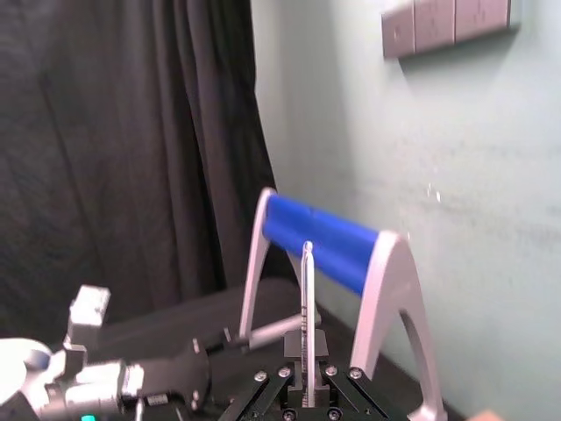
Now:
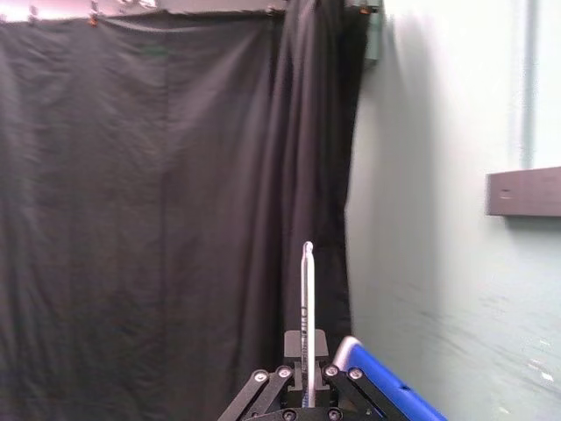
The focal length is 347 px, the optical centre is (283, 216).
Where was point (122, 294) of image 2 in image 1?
[36, 220]
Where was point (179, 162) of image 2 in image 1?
[55, 59]
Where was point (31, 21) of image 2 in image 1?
out of view
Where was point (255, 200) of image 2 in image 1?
[156, 91]
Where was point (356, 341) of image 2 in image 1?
[272, 193]
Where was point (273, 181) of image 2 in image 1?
[170, 64]
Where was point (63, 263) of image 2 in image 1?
out of view
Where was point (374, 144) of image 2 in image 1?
[274, 12]
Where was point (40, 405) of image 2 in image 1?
out of view
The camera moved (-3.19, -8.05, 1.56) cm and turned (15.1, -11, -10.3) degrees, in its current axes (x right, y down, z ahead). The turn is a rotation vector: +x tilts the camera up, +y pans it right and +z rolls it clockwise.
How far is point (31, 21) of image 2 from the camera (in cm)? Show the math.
Match in image 1: out of view, so can't triangulate
Depth by eye ≈ 131.3 cm
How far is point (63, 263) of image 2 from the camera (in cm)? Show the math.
Match in image 1: out of view, so can't triangulate
Depth by eye ≈ 128.8 cm
